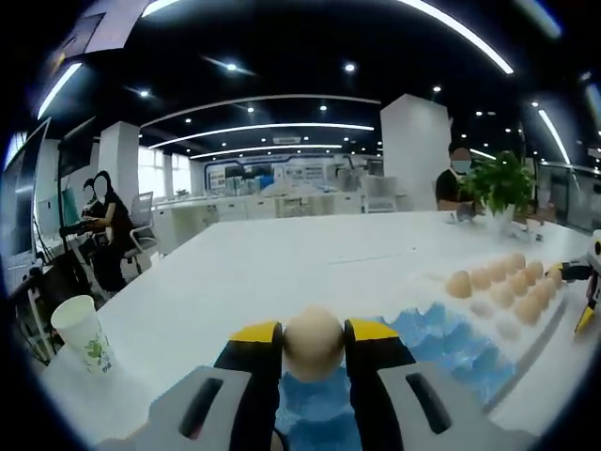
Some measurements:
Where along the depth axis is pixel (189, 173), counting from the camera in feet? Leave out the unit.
17.4
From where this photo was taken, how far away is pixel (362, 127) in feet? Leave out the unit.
15.1
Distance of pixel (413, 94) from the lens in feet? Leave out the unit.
8.7
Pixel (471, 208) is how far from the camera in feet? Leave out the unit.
2.4
